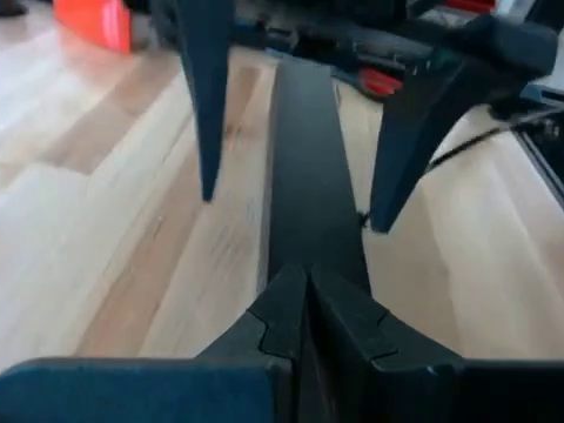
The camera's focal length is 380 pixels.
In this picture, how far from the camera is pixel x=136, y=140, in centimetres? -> ~31.8 cm
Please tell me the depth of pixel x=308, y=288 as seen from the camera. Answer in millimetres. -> ~92 mm
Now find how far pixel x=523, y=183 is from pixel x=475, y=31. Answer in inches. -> ~11.9 in
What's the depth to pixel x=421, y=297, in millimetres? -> ~254 mm
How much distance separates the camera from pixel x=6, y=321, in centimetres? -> ~18.4 cm
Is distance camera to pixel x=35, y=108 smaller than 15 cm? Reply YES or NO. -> NO
